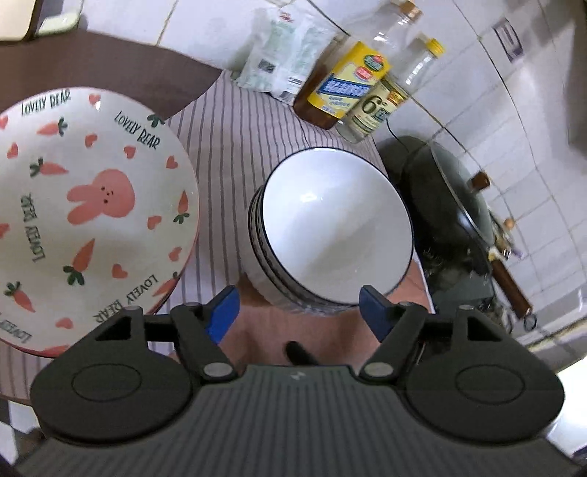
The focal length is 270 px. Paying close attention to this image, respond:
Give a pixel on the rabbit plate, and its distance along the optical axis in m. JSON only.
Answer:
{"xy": [92, 206], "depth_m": 0.156}

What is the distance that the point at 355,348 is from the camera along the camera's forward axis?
253 millimetres

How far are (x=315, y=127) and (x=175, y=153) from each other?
0.293 m

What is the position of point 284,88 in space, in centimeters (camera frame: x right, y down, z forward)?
(-1.7, -21.0, 38.0)

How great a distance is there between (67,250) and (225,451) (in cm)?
17.0

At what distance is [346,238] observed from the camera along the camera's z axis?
21.3 centimetres

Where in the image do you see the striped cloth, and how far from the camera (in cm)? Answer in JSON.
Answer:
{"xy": [235, 121], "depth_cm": 31.7}

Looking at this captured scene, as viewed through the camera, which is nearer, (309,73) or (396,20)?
(396,20)

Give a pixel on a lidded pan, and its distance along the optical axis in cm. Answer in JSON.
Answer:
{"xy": [459, 198], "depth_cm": 41.7}

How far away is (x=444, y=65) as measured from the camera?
0.406 m

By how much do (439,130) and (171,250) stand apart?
642 millimetres

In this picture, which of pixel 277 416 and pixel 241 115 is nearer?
pixel 277 416

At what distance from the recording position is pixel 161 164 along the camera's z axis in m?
0.191

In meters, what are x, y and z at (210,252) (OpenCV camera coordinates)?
(-0.069, 0.021, 0.214)

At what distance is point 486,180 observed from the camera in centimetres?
45.3

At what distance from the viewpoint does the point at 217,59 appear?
359 millimetres

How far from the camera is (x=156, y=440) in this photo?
35 mm

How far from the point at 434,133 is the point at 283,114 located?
1.333 ft

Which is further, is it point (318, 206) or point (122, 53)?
point (122, 53)

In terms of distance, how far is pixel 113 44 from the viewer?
253 millimetres
